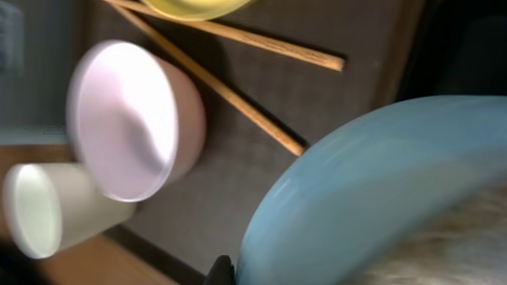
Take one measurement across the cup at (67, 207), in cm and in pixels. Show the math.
Actual span ≈ 6.7 cm
Edge pixels: (47, 163), (82, 240)
Apparent span = √((82 − 47)² + (240 − 163)²) = 85 px
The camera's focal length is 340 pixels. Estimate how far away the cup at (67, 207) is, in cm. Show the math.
Depth = focal length × actual span / apparent span = 340 × 6.7 / 85 = 26.8 cm
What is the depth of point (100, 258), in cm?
36.8
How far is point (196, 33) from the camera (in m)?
0.258
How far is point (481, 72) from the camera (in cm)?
16.5
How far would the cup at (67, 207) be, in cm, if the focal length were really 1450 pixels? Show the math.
Depth = focal length × actual span / apparent span = 1450 × 6.7 / 85 = 114.3 cm
